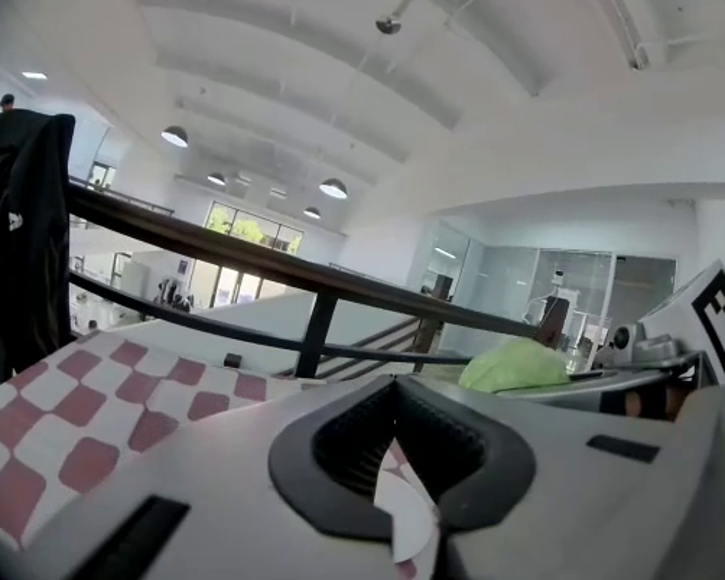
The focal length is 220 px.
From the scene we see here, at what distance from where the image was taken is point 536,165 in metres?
1.455

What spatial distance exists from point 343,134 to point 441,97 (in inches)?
78.40

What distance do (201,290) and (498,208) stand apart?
22.677 feet

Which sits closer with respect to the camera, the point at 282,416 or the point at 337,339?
the point at 282,416

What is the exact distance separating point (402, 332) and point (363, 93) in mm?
3462

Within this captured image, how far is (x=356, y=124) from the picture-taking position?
334.5 cm

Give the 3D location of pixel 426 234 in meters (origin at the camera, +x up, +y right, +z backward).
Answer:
(0.919, 1.053, -3.405)

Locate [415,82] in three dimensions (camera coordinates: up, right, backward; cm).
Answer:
(280.9, 63.1, -215.0)

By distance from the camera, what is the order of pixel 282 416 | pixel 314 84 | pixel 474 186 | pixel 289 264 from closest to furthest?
pixel 282 416, pixel 289 264, pixel 474 186, pixel 314 84

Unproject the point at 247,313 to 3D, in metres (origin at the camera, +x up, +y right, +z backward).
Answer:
(-0.226, -1.048, -1.917)

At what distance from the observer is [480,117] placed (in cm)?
218.8

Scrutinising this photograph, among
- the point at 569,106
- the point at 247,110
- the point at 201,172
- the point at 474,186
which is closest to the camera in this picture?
the point at 569,106

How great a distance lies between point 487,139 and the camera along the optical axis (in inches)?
80.89

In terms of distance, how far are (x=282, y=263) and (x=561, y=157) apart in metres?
2.284

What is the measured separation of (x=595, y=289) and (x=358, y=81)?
4566 mm

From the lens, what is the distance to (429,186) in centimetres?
298.2

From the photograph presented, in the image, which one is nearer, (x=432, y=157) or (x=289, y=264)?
(x=289, y=264)

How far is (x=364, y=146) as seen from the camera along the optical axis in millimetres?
3739

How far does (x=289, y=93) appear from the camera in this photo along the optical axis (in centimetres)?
289.3

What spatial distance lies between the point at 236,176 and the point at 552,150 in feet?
21.979

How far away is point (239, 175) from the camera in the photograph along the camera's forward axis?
5139mm

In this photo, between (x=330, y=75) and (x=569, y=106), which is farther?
(x=330, y=75)

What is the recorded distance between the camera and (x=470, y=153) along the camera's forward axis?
229.7 cm
